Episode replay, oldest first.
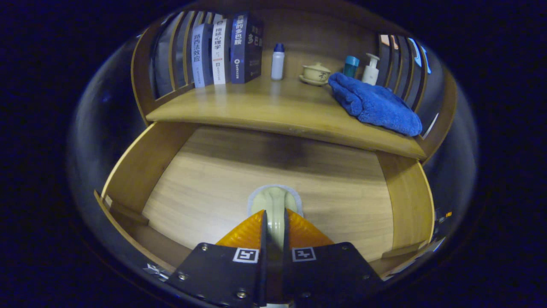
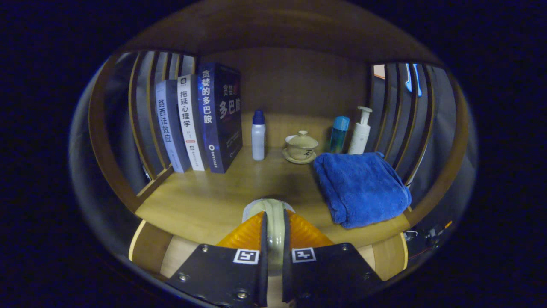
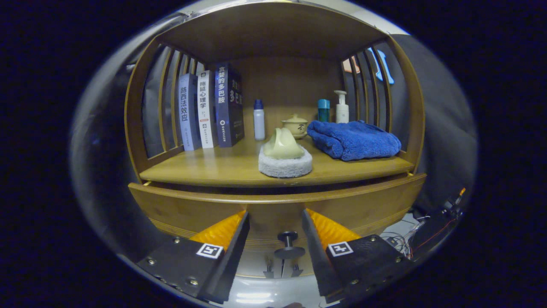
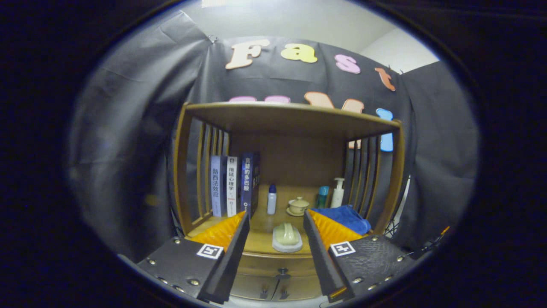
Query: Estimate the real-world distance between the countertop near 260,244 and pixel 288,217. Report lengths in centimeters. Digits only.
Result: 21.5
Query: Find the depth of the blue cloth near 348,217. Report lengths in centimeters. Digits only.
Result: 38.3
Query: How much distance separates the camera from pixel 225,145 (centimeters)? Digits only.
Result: 59.3
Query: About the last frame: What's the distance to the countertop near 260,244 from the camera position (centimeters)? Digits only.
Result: 30.5
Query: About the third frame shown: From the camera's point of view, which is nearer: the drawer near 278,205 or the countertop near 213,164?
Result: drawer
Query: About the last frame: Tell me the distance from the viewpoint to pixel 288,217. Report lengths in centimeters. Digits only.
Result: 50.1
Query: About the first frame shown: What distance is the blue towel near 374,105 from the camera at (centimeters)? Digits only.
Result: 15.1
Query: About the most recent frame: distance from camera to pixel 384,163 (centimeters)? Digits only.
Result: 65.6
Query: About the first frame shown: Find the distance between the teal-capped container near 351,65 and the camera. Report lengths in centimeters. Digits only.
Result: 24.8
